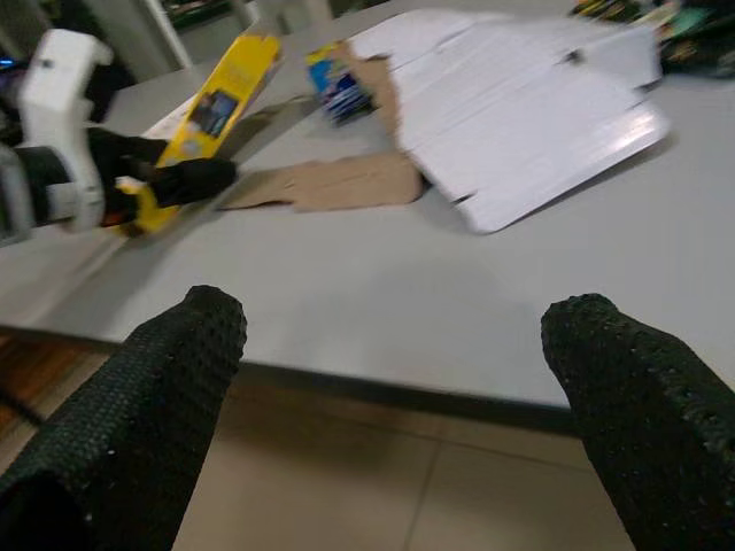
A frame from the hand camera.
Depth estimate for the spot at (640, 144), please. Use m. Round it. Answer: Looks like 0.19 m.
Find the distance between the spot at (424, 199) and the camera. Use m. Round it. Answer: Around 0.23 m.
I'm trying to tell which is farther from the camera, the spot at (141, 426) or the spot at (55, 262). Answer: Probably the spot at (55, 262).
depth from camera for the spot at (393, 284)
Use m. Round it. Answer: I'd estimate 0.19 m.
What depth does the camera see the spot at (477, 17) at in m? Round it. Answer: Somewhere near 0.32 m.
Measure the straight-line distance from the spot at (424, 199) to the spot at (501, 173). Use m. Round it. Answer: It comes to 0.04 m.
